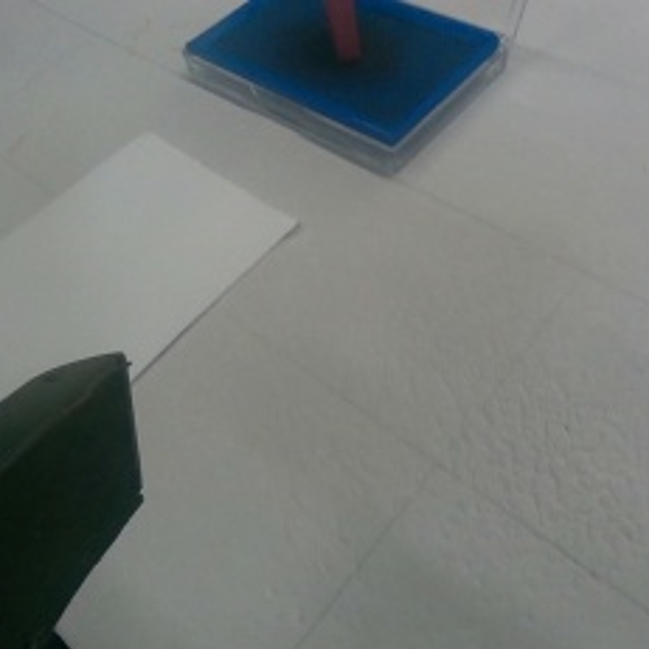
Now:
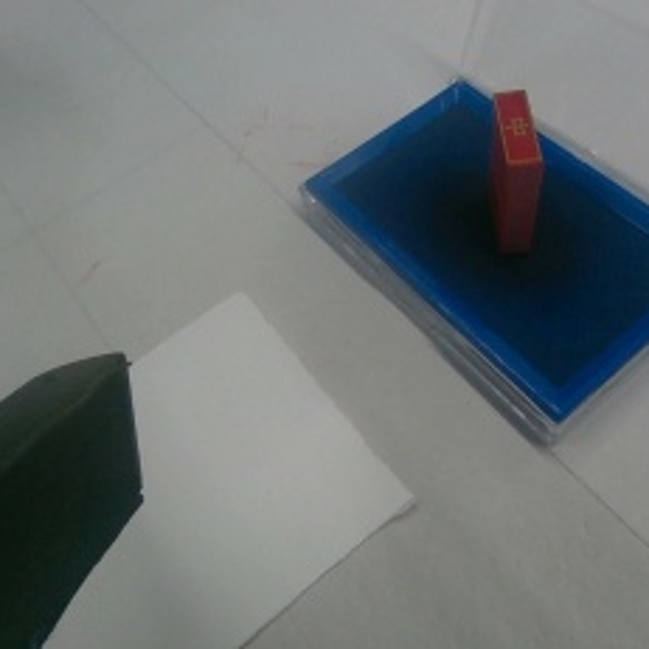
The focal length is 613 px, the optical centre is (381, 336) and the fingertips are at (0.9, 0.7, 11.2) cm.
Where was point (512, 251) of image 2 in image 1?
[348, 58]
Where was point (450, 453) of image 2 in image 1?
[322, 193]
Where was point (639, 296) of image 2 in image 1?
[442, 67]
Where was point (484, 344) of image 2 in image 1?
[334, 114]
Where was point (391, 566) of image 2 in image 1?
[289, 265]
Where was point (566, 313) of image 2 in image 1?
[390, 86]
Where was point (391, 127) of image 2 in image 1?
[250, 2]
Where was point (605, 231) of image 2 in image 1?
[411, 37]
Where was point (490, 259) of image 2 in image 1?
[332, 67]
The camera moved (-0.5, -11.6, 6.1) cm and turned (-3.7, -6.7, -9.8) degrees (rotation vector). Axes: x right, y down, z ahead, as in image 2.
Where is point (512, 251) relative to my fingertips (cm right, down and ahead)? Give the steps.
In image 1: (348, 58)
Lens distortion: small
Corrected for the turn = (348, 58) rotated by (3.7, 6.7, 9.8) degrees = (473, 12)
Shift in y = 12 − 251 = -239 px
Pixels from centre = 12 − 336 = -324 px
Depth = (focal length × move down − pixels from centre × move ahead) / shift = (613 × (-11.6) − (-324) × 6.1) / (-239) = (-7110.8 − (-1976.4)) / (-239) = -5134.4 / (-239) = 21.5 cm
Right of the camera = (x − centre x) × depth / focal length = (512 − 381) × 21.5 / 613 = 4.6 cm
Down from the camera = (y − centre y) × depth / focal length = (251 − 336) × 21.5 / 613 = -3.0 cm
From the fingertips = (right, down, depth) − fingertips = (4.6, -3.0, 21.5) − (0.9, 0.7, 11.2) = (3.7, -3.7, 10.3) cm
Would closing now pinch that exact spot? no
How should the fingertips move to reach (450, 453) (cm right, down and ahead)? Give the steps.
In image 1: (322, 193)
Lens distortion: small
Corrected for the turn = (322, 193) rotated by (3.7, 6.7, 9.8) degrees = (422, 149)
Shift in y = 149 − 453 = -304 px
Pixels from centre = 149 − 336 = -187 px
Depth = (focal length × move down − pixels from centre × move ahead) / shift = (613 × (-11.6) − (-187) × 6.1) / (-304) = (-7110.8 − (-1140.7)) / (-304) = -5970.1 / (-304) = 19.6 cm
Right of the camera = (x − centre x) × depth / focal length = (450 − 381) × 19.6 / 613 = 2.2 cm
Down from the camera = (y − centre y) × depth / focal length = (453 − 336) × 19.6 / 613 = 3.7 cm
From the fingertips = (right, down, depth) − fingertips = (2.2, 3.7, 19.6) − (0.9, 0.7, 11.2) = (1.3, 3.0, 8.4) cm
Would closing now pinch that exact spot? no
